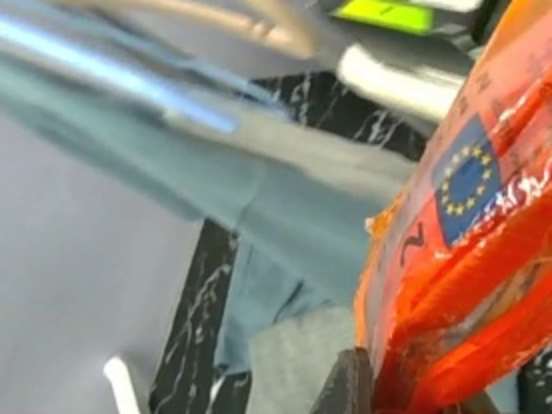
* **range to the spot at pixel (189, 353) (mm):** 955
* **real distance the spot at pixel (351, 27) to the spot at pixel (89, 213) (mm):** 695
* **estimated depth of the spot at pixel (337, 131) (mm):** 919
* **lens-to-spot at pixel (337, 129) distance (mm):** 919
* **the spot at pixel (351, 27) observed depth (mm):** 352
* **depth diff the spot at pixel (237, 201) - the spot at pixel (493, 133) (mm):** 377
* **the spot at pixel (89, 213) distance from viewpoint (mm):** 993
